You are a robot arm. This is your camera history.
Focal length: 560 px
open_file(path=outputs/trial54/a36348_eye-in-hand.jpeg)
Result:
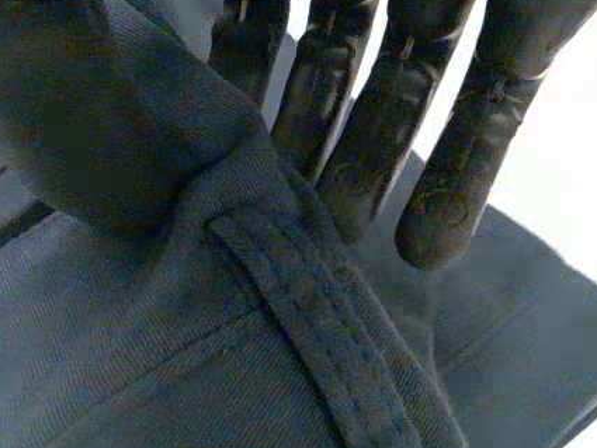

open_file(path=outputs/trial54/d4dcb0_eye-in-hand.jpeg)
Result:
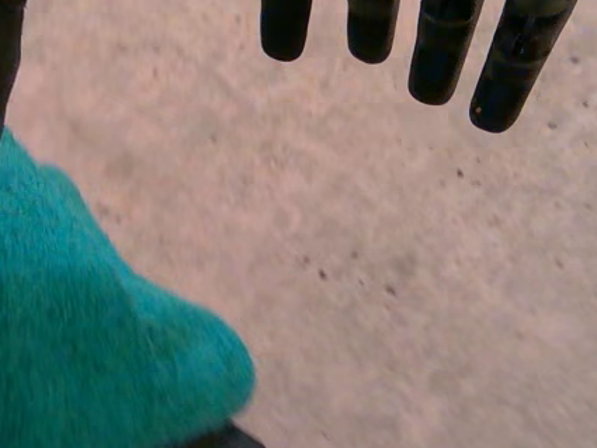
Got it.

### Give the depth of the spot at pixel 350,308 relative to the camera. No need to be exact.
Around 59cm.

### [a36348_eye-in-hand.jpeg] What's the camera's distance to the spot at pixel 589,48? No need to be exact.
Around 57cm.

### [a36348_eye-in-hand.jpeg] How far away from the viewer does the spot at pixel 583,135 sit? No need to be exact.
Around 56cm.

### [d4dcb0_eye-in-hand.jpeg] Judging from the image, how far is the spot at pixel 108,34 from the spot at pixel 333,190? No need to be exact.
Around 31cm.

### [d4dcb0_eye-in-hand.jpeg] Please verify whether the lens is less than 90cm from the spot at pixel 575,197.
Yes.

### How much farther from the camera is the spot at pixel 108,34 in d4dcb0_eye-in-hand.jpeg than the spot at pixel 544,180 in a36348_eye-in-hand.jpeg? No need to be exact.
21cm.

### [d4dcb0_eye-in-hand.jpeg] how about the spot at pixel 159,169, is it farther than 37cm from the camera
Yes.

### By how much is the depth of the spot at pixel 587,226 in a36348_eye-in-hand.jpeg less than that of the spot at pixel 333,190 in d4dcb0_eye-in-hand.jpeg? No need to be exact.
23cm.

